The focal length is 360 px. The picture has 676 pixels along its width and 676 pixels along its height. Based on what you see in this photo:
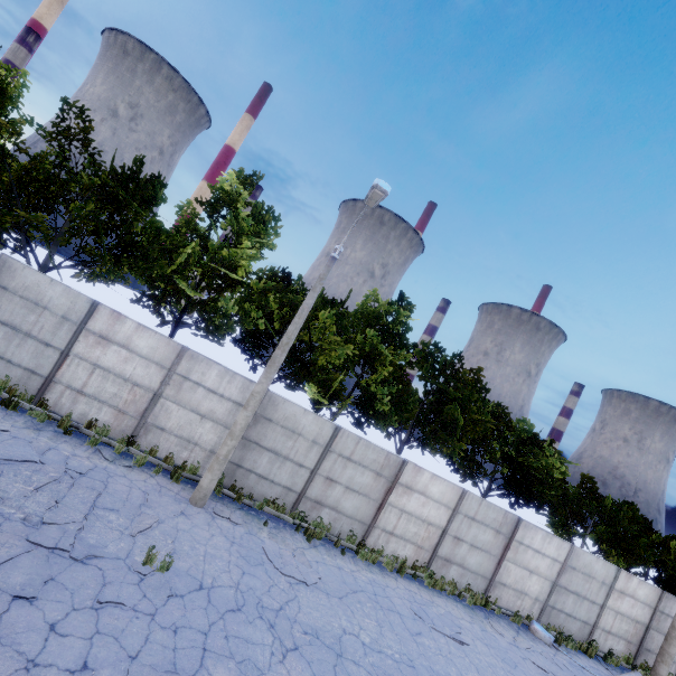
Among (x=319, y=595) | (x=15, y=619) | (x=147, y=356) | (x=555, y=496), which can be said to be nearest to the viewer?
(x=15, y=619)

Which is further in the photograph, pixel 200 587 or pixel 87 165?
pixel 87 165

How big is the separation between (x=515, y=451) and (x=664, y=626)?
981 cm

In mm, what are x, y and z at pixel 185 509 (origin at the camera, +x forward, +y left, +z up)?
(10067, 4289, -4841)

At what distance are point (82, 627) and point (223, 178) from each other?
1524 centimetres

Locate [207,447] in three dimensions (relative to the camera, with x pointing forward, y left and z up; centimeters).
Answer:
(1235, 449, -377)

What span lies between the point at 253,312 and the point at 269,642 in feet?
40.7

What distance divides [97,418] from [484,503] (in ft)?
48.5

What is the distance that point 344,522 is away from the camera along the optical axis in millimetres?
13432

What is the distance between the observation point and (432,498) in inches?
560

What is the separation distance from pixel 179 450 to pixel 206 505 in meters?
2.29

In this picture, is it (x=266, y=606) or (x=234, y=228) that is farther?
(x=234, y=228)

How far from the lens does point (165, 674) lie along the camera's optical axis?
5500mm

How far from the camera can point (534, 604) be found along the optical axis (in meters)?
15.4

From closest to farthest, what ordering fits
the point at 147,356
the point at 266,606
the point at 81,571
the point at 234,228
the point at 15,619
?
1. the point at 15,619
2. the point at 81,571
3. the point at 266,606
4. the point at 147,356
5. the point at 234,228

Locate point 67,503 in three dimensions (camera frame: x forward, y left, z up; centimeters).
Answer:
(794, 598, -366)

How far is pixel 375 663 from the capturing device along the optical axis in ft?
26.8

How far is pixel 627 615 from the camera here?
1649 centimetres

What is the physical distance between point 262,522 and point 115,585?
5.54m

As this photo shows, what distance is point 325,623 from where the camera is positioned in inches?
337

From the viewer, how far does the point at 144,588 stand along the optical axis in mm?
6904

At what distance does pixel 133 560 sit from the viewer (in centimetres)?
741

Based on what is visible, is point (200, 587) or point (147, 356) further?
point (147, 356)
